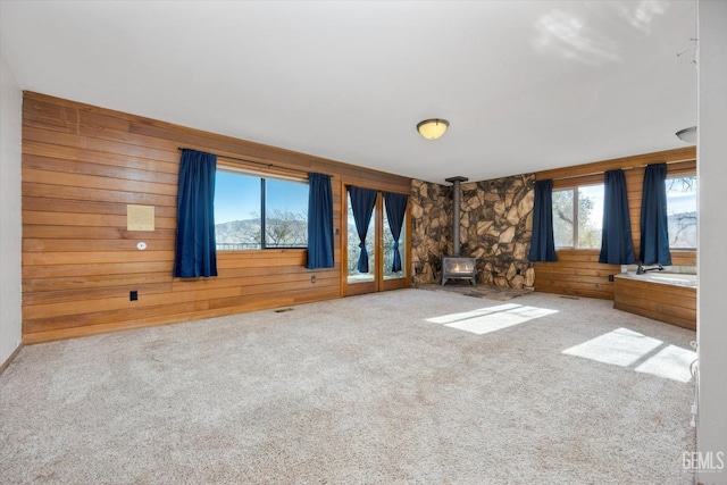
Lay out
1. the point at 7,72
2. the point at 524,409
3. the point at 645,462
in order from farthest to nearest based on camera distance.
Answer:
the point at 7,72
the point at 524,409
the point at 645,462

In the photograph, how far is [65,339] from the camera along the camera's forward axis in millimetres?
3029

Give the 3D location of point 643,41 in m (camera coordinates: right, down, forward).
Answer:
(1.99, -1.43, 2.09)

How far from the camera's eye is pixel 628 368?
235 cm

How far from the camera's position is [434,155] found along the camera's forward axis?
495 cm

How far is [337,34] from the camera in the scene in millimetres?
2072

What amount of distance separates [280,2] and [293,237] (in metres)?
3.46

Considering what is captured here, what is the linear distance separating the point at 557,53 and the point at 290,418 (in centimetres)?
315

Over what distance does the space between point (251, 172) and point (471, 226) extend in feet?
16.9

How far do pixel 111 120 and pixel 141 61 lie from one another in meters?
1.35

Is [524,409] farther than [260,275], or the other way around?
[260,275]

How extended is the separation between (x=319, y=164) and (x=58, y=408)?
4.24 meters

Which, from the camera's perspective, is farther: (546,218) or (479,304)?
(546,218)

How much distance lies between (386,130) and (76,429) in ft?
12.5

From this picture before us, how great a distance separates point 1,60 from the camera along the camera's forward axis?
2.34 m

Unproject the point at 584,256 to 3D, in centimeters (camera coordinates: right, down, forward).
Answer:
(415, 26, 554)

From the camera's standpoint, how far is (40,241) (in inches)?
115

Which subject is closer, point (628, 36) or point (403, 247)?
point (628, 36)

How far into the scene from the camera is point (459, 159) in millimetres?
5195

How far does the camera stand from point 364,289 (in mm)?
5801

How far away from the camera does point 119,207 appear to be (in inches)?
131

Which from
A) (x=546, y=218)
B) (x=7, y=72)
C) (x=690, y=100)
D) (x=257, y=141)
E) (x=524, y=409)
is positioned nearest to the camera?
(x=524, y=409)

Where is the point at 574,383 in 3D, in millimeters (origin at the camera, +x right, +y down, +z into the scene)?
(1505, 1006, 2104)
